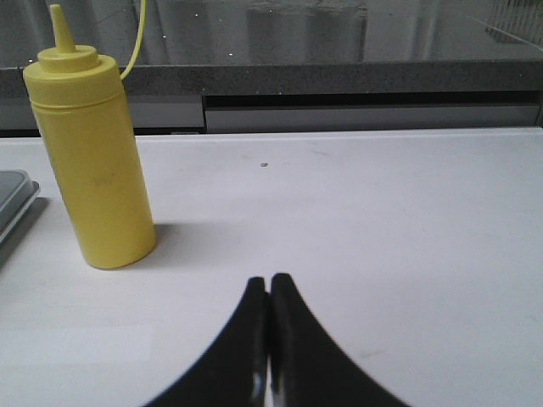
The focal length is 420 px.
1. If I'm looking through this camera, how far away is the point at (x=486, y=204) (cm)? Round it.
42
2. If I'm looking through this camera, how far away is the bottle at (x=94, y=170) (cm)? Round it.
30
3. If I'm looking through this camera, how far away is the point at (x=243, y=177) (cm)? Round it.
48
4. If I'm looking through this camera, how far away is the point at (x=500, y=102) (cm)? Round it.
58
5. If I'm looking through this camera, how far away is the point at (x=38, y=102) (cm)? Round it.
28
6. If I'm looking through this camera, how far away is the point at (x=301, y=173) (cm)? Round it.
49
